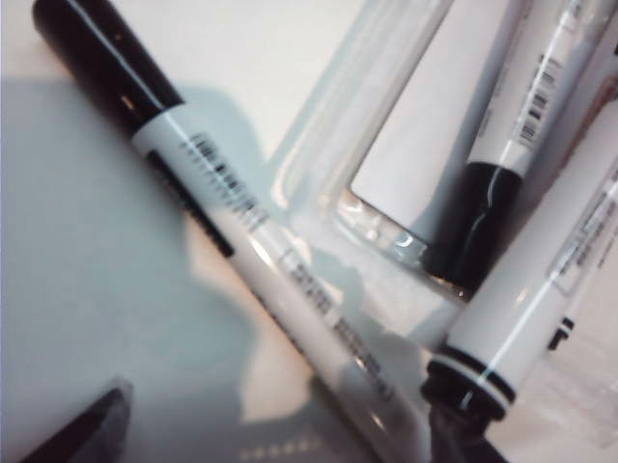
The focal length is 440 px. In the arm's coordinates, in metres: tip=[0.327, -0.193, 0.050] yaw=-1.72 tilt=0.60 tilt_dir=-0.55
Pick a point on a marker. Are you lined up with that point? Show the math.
Marker: pixel (87, 33)
Where the gripper would land if it went straight down: (262, 383)
Offset right in the picture ≈ -0.040 m
Offset up in the picture ≈ 0.076 m
Picture right, in the arm's axes = (cos(yaw), sin(yaw)) = (cos(-1.72), sin(-1.72)) = (-0.149, -0.989)
Picture up, in the arm's axes = (-sin(yaw), cos(yaw)) = (0.989, -0.149)
Move = offset right * picture right + offset up * picture up = -0.040 * (-0.149, -0.989) + 0.076 * (0.989, -0.149) = (0.081, 0.028) m
Target = tip + move = (0.327, -0.193) + (0.081, 0.028) = (0.408, -0.165) m
Distance to move = sqrt(0.081^2 + 0.028^2) = 0.086 m
Lined up (within 0.02 m)? 0.086 >= 0.02, so no
